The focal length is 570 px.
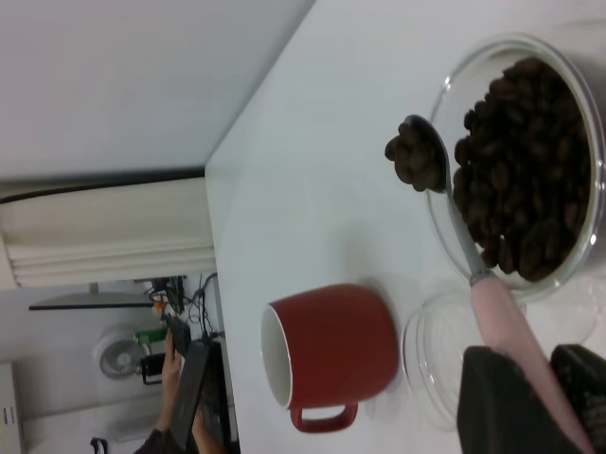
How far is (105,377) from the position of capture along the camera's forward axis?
2801 mm

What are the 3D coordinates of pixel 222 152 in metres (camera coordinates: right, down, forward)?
(-0.118, -0.124, 0.893)

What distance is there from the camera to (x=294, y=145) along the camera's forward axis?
1.935 feet

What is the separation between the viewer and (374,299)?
1.439 feet

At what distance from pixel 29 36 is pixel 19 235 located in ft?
1.563

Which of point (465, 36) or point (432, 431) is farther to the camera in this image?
point (432, 431)

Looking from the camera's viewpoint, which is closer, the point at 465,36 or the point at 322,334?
the point at 465,36

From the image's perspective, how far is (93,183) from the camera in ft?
3.416

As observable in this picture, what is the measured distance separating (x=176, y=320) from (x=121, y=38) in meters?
1.600

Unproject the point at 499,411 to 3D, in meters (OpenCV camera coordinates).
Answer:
(0.033, 0.030, 0.096)

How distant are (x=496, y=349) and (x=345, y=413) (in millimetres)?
374

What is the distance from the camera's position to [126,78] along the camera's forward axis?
63.6 centimetres

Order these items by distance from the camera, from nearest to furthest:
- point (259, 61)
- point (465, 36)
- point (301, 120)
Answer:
point (465, 36)
point (301, 120)
point (259, 61)

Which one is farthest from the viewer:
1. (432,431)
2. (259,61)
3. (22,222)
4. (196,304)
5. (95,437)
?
(95,437)

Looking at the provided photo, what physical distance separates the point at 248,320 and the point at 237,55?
0.394 meters

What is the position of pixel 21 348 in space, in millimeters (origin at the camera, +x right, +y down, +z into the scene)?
(-1284, 539, 2697)

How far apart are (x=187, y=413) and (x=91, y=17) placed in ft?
3.641

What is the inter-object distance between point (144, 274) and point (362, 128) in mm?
662

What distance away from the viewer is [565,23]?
0.258 metres

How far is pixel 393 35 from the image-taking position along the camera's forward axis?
0.394 m

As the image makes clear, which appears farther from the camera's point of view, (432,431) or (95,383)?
(95,383)

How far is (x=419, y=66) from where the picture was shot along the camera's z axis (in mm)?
367

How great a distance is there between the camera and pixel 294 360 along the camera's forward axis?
39.6 cm
